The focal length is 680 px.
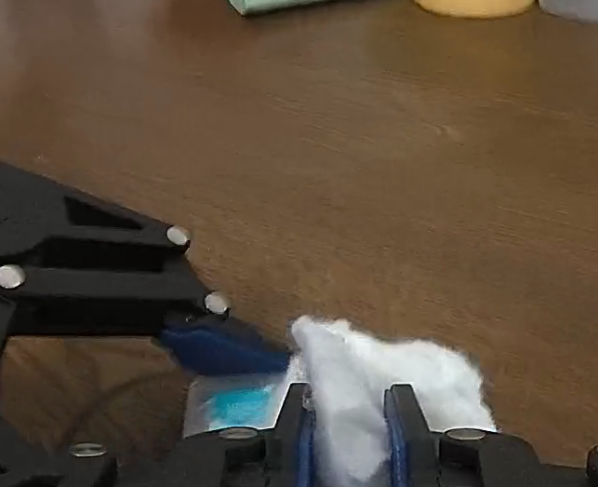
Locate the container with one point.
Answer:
(236, 402)

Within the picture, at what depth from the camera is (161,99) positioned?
43.9cm

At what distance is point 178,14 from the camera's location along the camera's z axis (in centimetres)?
56.8

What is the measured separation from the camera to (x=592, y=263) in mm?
270

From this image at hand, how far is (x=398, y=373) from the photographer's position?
14.3 centimetres

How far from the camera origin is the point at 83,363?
261mm

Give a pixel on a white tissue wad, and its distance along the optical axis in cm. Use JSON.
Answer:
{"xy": [371, 396], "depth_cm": 13.1}

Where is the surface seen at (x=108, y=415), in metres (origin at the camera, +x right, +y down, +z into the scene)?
(-0.069, 0.062, 0.239)

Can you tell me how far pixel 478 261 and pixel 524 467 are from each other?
20.3cm

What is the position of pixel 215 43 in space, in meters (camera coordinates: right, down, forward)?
(-0.064, -0.149, 0.501)

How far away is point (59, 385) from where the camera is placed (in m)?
0.25

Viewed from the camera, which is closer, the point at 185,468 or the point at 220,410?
the point at 185,468

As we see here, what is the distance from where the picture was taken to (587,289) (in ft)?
0.85

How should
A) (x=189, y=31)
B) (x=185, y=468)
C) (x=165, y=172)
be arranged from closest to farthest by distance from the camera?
(x=185, y=468), (x=165, y=172), (x=189, y=31)

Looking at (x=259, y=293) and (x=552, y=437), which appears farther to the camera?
(x=259, y=293)

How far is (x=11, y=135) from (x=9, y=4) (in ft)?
1.11

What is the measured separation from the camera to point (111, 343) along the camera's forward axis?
0.27 m

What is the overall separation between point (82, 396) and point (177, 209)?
118 millimetres

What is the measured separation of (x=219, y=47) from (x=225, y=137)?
0.14 m
